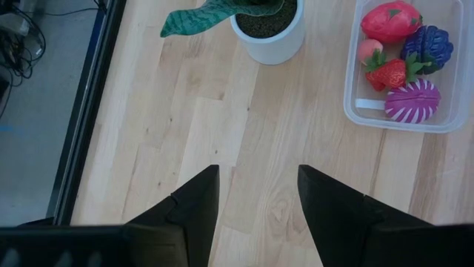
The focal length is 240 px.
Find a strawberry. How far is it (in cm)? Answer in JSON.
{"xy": [390, 73], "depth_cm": 27.7}
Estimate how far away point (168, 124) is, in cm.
41.7
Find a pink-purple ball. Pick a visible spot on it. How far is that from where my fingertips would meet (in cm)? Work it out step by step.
Where the fingertips would meet: pixel (261, 177), depth ≈ 11.0 cm
Pink-purple ball: pixel (412, 100), depth ≈ 27.4 cm
Forward = object depth - fingertip depth = 27.4 - 11.0 = 16.4 cm
Right of the fingertips ≈ 19.0 cm
Down from the fingertips ≈ -6.0 cm
Total distance = √(forward² + right² + down²) = √(16.4² + 19.0² + (-6.0)²) = 25.8 cm
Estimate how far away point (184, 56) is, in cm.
42.1
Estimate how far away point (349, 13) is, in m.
0.346
